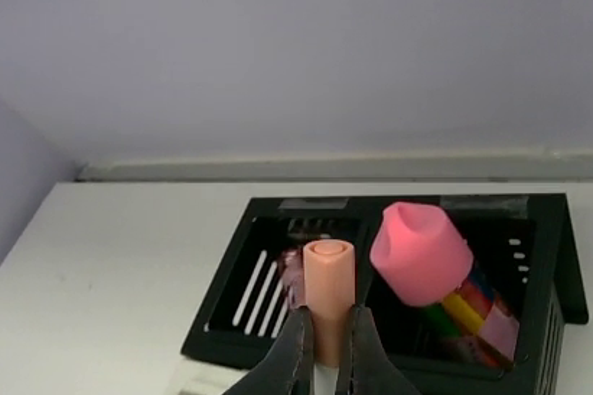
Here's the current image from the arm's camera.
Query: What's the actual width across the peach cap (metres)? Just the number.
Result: 0.012
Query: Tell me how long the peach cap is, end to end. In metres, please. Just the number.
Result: 0.032
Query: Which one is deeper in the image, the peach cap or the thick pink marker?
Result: thick pink marker
